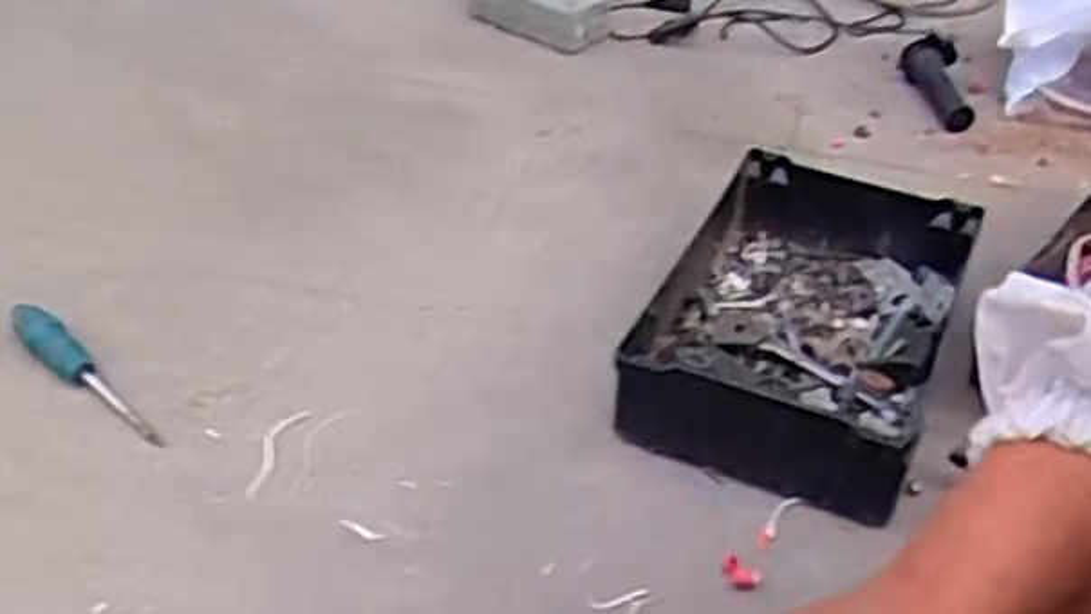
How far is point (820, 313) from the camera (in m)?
0.86
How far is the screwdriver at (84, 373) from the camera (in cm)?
87.7
